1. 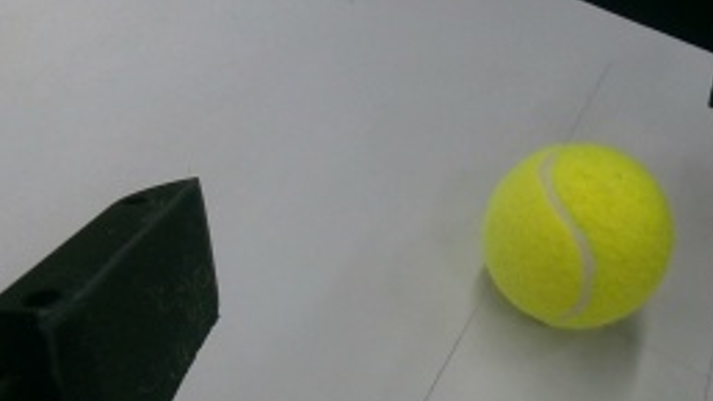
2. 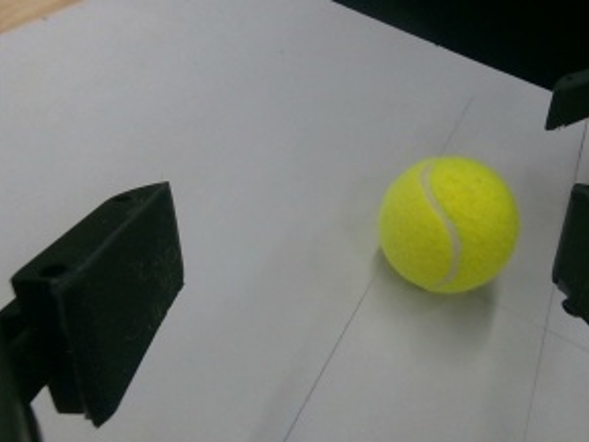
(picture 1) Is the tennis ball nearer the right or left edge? Right.
